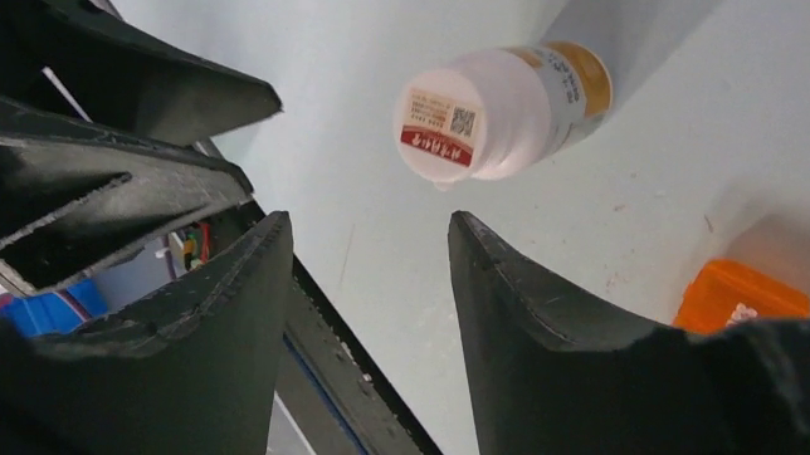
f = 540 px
Depth-wise, along the approach, the orange translucent boxy plastic cup lies in front of the fingers by 0.4 inches.
Taken left-right from the claw, the white pill bottle is located 1.5 inches to the right.
Compared with the fingertips, the orange translucent boxy plastic cup sits off to the side by 5.7 inches to the right.
Looking down the gripper's axis, the fingertips are behind the white pill bottle by 1.6 inches.
